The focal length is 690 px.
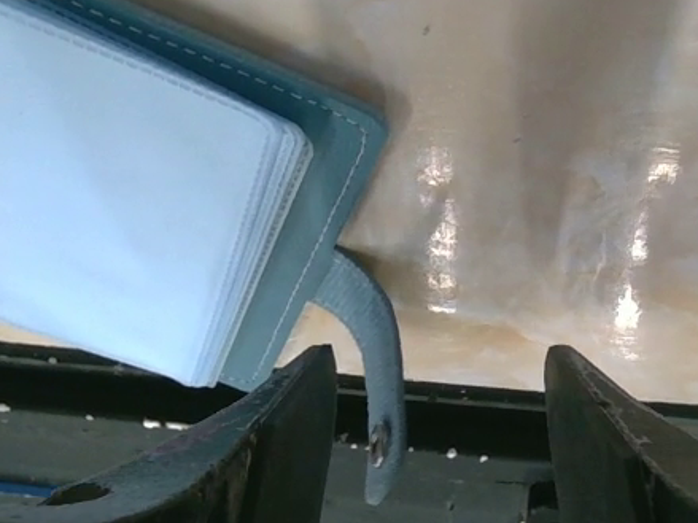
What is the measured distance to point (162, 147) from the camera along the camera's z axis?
5.05 inches

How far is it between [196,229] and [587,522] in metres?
0.09

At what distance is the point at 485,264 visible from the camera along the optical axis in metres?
0.15

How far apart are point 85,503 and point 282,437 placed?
0.03 meters

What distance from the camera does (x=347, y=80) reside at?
12.3cm

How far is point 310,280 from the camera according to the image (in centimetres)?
16.0

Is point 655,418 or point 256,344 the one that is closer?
point 655,418

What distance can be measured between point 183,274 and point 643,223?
0.10 m

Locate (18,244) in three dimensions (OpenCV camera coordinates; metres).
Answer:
(-0.069, -0.004, 0.159)

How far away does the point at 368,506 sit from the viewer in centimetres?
25.5

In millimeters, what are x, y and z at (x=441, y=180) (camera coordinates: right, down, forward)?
(19, -16, 136)

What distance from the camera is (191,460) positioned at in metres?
0.09

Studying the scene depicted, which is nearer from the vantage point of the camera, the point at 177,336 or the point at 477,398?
the point at 177,336

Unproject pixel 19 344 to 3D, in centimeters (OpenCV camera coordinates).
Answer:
(-10.1, 2.6, 23.3)

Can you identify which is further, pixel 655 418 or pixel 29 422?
pixel 29 422

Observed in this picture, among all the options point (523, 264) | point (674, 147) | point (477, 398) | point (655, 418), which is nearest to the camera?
point (655, 418)

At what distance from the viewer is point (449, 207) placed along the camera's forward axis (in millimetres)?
140

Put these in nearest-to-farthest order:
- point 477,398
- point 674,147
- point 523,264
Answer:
point 674,147 → point 523,264 → point 477,398

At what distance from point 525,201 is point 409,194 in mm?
24

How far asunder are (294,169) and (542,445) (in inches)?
5.10

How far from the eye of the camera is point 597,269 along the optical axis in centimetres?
14.4

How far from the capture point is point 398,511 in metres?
0.25
